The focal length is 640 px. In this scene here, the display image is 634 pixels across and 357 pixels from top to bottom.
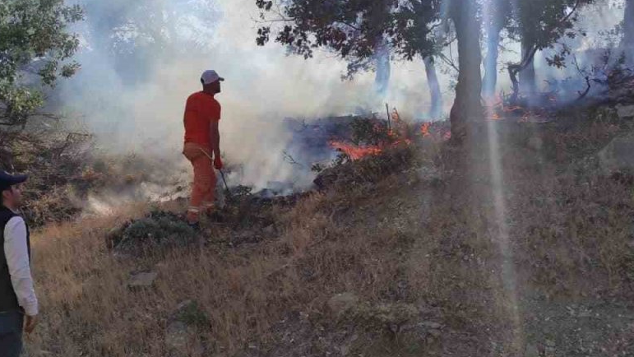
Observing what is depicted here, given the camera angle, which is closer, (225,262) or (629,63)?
(225,262)

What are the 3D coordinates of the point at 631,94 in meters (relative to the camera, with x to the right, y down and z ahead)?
(4.44, -1.19, 9.17)

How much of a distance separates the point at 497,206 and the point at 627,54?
1422cm

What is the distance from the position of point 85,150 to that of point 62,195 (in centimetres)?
230

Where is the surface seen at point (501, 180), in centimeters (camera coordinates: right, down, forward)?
(211, 2, 740)

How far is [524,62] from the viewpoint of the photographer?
9.92 meters

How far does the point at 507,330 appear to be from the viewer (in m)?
4.71

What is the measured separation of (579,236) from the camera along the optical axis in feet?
18.9

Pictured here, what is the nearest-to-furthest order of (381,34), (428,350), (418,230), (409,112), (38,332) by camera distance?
1. (428,350)
2. (38,332)
3. (418,230)
4. (381,34)
5. (409,112)

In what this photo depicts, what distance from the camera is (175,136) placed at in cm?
1614

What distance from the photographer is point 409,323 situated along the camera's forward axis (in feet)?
15.2

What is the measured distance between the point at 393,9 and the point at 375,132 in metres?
1.82

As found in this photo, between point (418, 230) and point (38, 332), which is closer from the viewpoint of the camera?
point (38, 332)

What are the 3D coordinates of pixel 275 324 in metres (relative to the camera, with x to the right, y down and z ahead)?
(-0.33, 1.17, 5.12)

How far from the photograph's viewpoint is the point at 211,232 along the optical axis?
7.38m

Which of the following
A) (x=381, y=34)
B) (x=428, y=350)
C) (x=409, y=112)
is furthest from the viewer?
(x=409, y=112)

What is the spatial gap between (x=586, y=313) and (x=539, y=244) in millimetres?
1020

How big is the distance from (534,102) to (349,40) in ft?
12.0

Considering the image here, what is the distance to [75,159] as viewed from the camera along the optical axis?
1299 cm

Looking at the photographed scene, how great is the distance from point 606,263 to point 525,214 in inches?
46.8

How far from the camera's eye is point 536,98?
1127 centimetres

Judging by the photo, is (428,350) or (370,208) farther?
(370,208)

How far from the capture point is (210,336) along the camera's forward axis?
499cm
